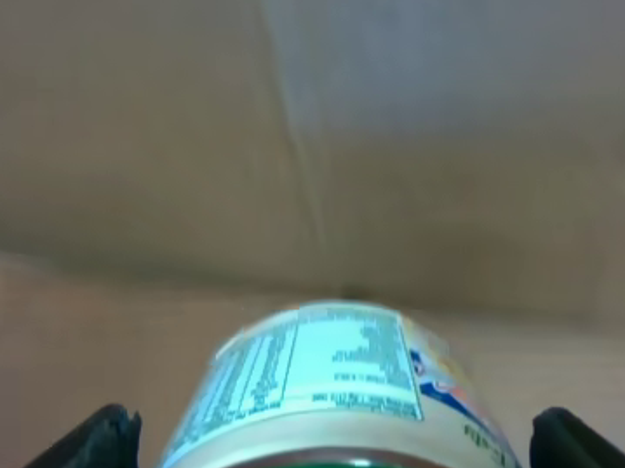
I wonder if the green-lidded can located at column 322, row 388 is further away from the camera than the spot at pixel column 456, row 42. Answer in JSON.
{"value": false}
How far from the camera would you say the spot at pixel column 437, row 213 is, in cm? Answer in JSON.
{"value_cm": 26.4}
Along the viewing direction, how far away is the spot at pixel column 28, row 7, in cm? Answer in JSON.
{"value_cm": 24.4}
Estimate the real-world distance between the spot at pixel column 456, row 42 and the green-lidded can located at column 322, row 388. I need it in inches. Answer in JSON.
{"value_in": 6.1}
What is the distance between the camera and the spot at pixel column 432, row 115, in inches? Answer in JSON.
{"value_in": 8.7}
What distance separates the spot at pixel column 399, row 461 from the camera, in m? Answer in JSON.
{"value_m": 0.064}
